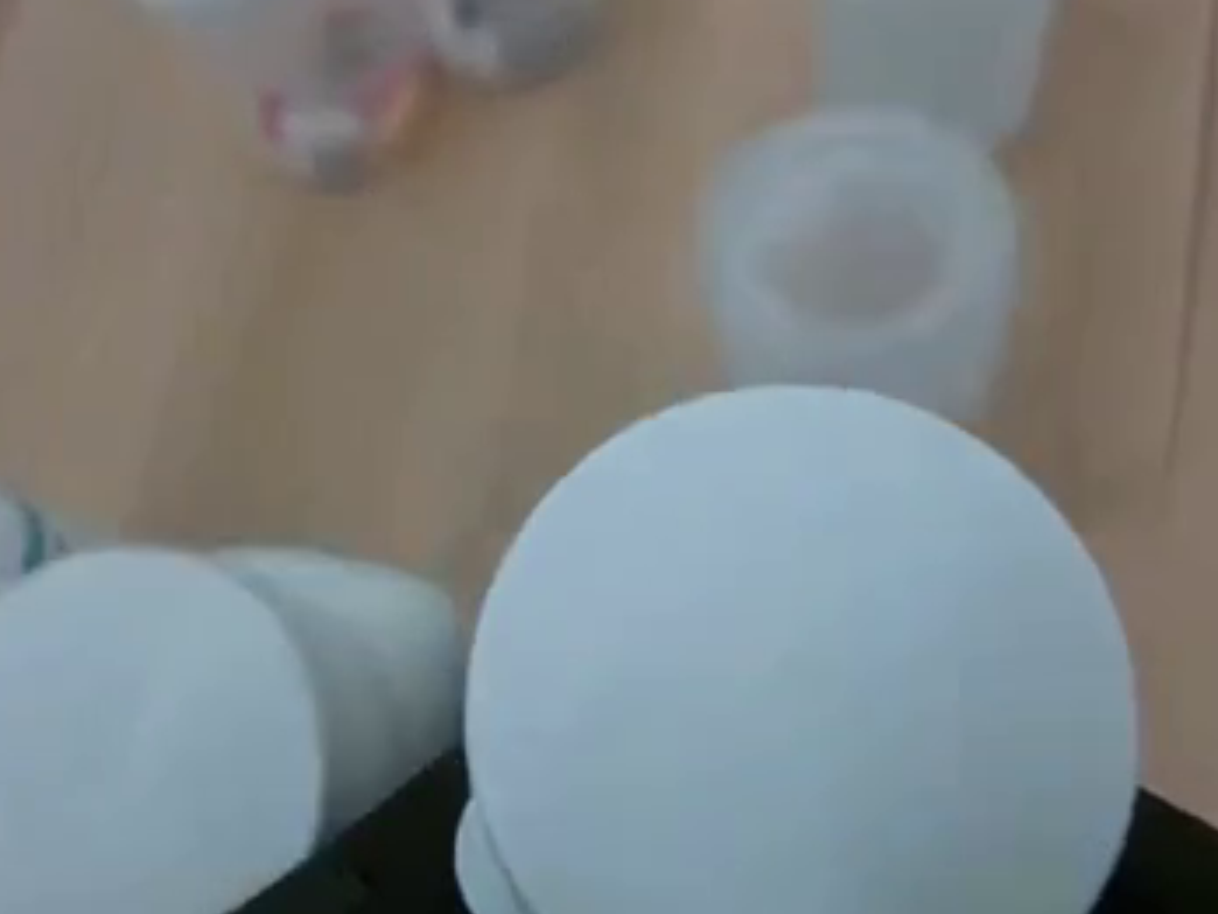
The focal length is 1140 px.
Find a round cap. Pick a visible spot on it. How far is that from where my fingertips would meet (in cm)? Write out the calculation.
Where the fingertips would meet: pixel (738, 757), depth ≈ 11.0 cm
Round cap: pixel (806, 698), depth ≈ 6.8 cm
Ahead = object depth - fingertip depth = 6.8 - 11.0 = -4.2 cm
Right of the fingertips ≈ 0.0 cm
Down from the fingertips ≈ -1.1 cm
Distance = √(ahead² + right² + down²) = √((-4.2)² + 0.0² + (-1.1)²) = 4.3 cm
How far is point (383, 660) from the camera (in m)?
0.105
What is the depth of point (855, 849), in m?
0.065
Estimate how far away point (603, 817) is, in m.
0.067
